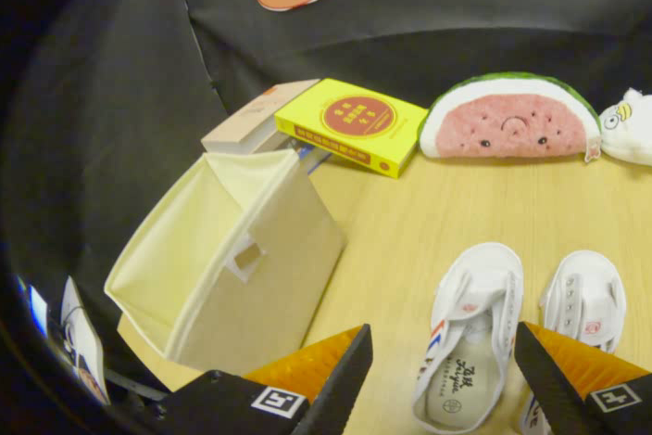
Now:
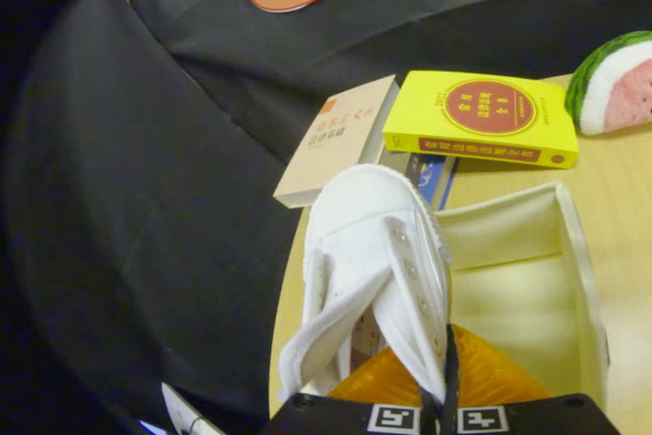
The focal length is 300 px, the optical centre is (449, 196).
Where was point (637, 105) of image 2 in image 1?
[465, 135]
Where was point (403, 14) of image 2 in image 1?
[352, 32]
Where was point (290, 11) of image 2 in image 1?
[277, 11]
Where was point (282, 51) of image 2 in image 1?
[262, 40]
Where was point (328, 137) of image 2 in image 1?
[252, 112]
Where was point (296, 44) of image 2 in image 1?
[273, 38]
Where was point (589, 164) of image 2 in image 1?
[413, 179]
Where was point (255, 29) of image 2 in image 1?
[250, 17]
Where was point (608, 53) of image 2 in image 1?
[461, 85]
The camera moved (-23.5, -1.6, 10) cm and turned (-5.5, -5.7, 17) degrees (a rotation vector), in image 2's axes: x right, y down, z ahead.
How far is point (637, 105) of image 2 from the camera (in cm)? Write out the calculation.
Same point in image 1: (465, 135)
Lens distortion: too large to triangulate
Depth by eye ≈ 34.0 cm
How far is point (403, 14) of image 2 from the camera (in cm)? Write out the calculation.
Same point in image 1: (352, 32)
Lens distortion: too large to triangulate
Depth by eye ≈ 51.9 cm
